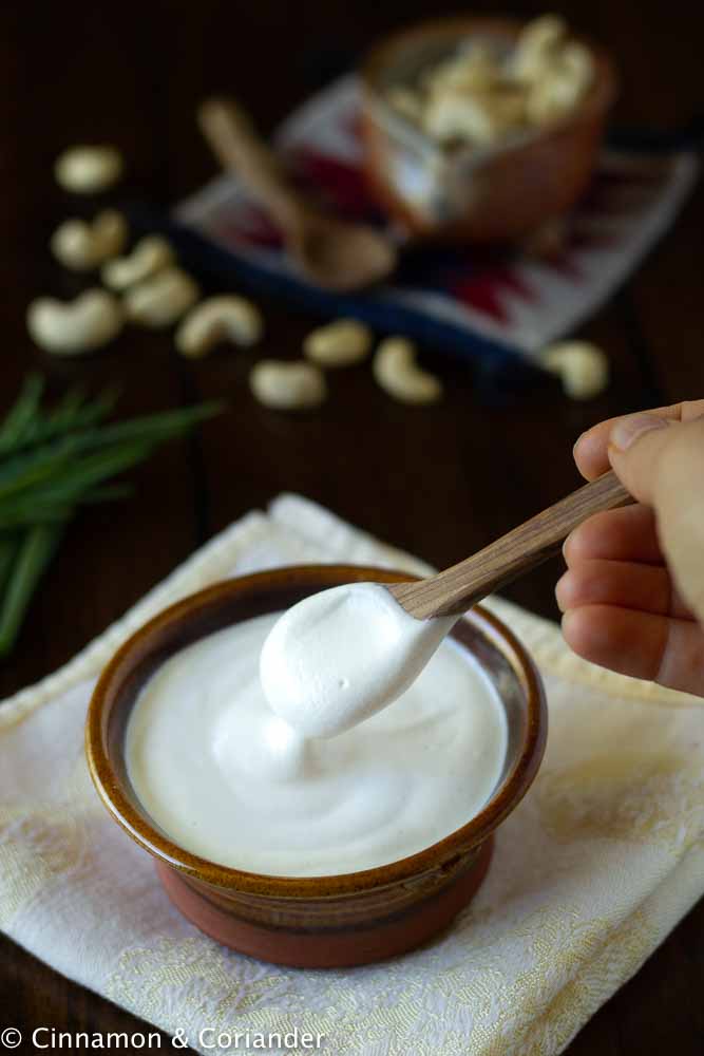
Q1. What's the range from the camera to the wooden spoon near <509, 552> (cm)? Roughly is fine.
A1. about 50 cm

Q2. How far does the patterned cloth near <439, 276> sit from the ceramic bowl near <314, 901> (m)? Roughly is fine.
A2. about 0.33 m

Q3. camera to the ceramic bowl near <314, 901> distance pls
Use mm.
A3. about 499 mm

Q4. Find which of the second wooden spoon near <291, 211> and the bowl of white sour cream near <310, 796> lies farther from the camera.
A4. the second wooden spoon

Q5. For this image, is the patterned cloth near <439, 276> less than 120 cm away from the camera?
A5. yes

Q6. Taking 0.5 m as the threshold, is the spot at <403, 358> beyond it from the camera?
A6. yes

